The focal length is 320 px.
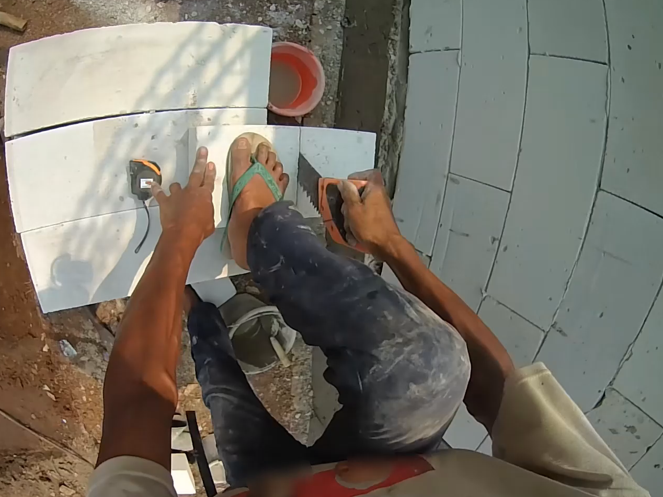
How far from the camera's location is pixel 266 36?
59.2cm

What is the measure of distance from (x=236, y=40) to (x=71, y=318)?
1059mm

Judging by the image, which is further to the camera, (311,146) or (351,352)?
(311,146)

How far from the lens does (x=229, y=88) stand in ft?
1.960

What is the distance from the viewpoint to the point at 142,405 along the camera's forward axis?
0.217 m

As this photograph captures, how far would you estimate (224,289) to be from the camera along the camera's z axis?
1.083 metres

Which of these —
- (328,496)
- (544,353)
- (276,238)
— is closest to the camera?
(328,496)

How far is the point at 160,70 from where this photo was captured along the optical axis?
0.504 metres

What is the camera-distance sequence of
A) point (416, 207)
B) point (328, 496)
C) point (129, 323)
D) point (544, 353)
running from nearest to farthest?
point (328, 496) < point (129, 323) < point (544, 353) < point (416, 207)

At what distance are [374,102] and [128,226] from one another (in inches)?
31.67

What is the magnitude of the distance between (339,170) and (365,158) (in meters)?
0.080

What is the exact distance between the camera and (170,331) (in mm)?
305

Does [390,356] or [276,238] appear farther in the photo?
[276,238]

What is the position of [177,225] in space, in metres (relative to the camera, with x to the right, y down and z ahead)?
(-0.203, -0.033, 0.394)

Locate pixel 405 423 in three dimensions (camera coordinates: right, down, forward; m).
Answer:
(0.060, 0.137, 0.222)

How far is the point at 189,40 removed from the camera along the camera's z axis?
51.1 centimetres

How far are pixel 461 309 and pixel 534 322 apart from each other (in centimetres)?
39.9

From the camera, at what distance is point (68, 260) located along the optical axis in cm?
50.7

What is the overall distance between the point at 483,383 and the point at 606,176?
47.6 centimetres

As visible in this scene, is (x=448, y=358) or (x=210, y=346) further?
(x=210, y=346)

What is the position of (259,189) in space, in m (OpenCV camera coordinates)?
(-0.127, -0.106, 0.561)

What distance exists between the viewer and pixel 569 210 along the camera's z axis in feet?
1.722

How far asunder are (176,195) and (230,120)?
251mm
